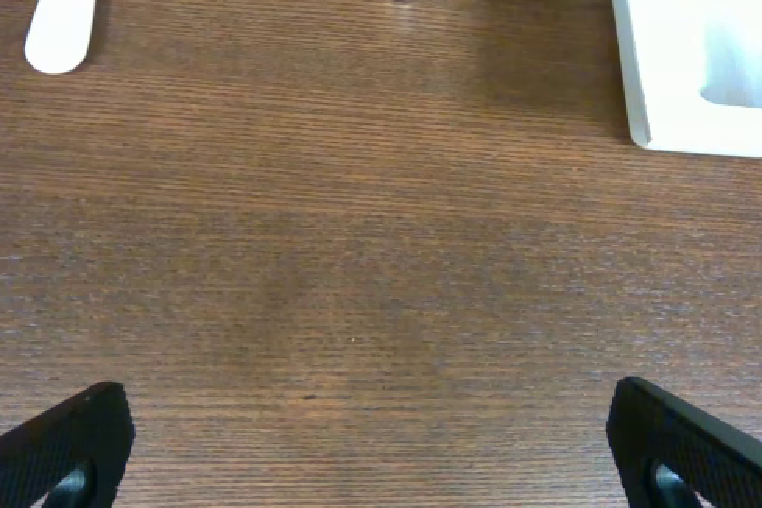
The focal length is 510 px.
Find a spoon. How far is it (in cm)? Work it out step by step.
Pixel: (58, 35)
Edge pixels: (37, 1), (92, 15)
Apparent span = √((92 - 37)² + (15 - 1)²) = 57 px
Actual span ≈ 2.2 cm
Distance = focal length · actual span / apparent span = 510 · 2.2 / 57 = 19.7 cm
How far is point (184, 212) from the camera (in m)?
0.180
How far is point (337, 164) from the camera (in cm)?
19.0
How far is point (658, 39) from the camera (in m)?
0.160
